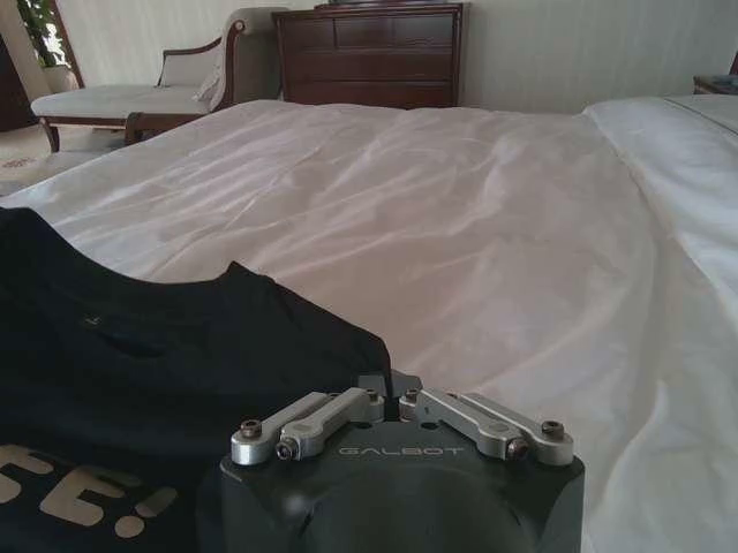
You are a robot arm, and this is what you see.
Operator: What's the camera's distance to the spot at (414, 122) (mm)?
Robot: ~1206 mm.
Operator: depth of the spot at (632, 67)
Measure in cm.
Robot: ~279.1 cm.
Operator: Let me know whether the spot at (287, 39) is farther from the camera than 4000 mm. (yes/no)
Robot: No.
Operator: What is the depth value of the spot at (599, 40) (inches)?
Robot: ~109.1 in.
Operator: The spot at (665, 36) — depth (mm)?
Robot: ~2671 mm.
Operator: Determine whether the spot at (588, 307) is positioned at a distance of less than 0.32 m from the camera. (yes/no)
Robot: No.
